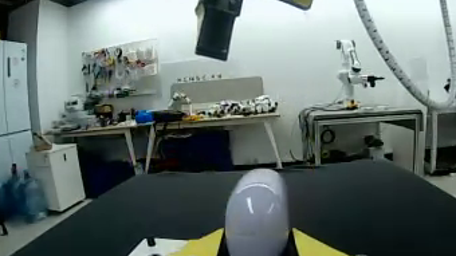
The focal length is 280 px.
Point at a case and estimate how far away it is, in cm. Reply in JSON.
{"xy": [256, 223], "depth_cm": 9.2}
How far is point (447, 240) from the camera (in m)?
0.283
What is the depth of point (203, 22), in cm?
16.8
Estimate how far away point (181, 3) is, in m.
3.094
